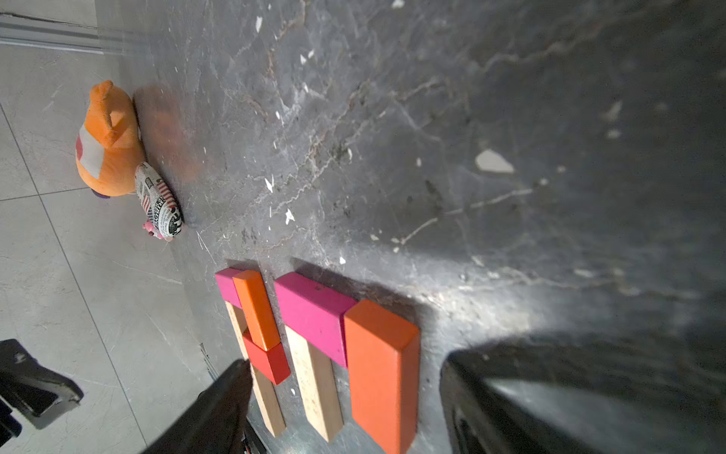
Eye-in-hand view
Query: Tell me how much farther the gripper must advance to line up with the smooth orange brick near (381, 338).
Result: Approx. 0.009 metres.
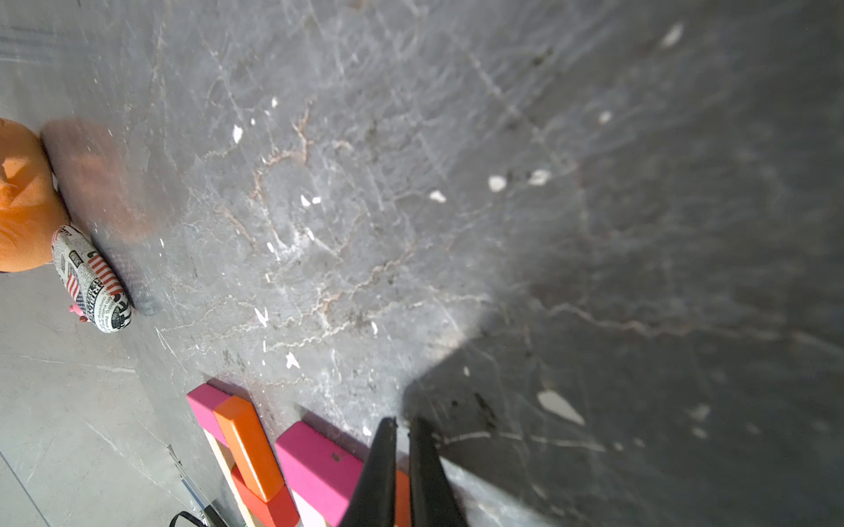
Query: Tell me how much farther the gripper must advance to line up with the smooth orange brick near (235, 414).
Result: Approx. 0.063 metres.
